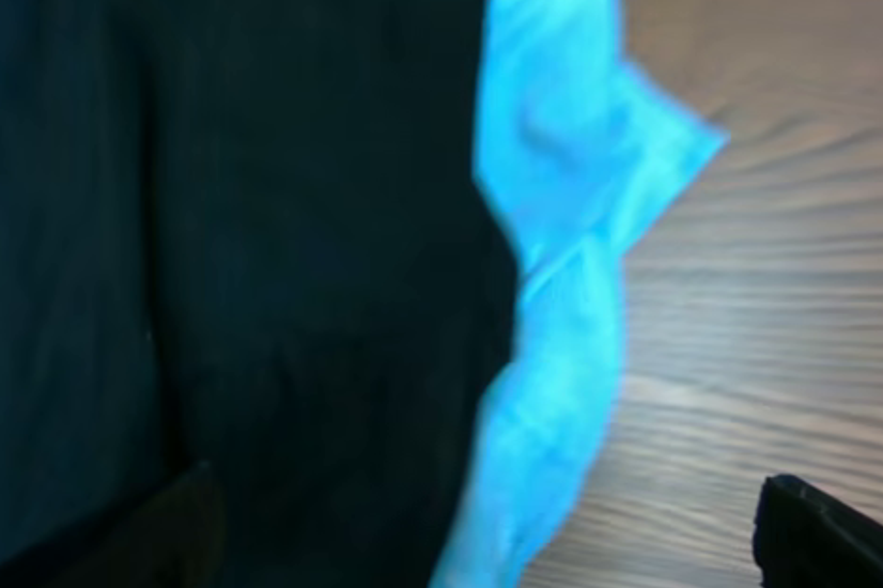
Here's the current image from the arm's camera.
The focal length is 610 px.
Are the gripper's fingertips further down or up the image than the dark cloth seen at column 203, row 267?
down
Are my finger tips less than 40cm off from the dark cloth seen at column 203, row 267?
yes
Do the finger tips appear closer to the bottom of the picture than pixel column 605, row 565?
no
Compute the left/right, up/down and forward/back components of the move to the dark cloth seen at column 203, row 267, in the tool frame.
11.0cm left, then 2.5cm down, then 14.0cm forward
